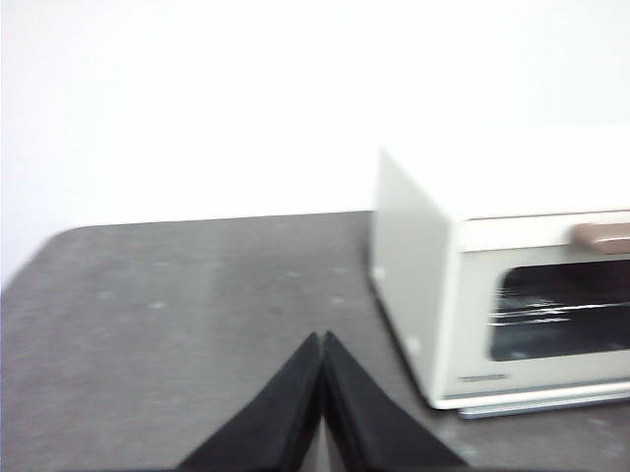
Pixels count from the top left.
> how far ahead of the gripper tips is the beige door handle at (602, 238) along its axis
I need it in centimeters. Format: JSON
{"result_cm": 16.0}
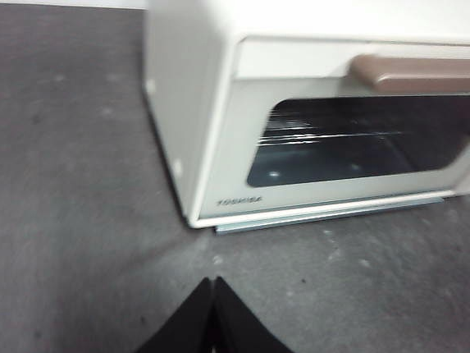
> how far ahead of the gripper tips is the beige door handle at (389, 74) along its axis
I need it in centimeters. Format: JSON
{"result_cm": 11.9}
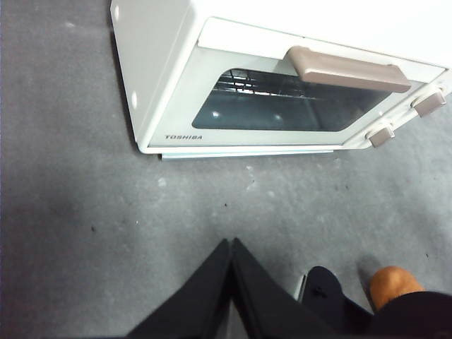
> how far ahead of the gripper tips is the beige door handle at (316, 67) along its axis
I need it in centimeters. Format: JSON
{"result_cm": 14.9}
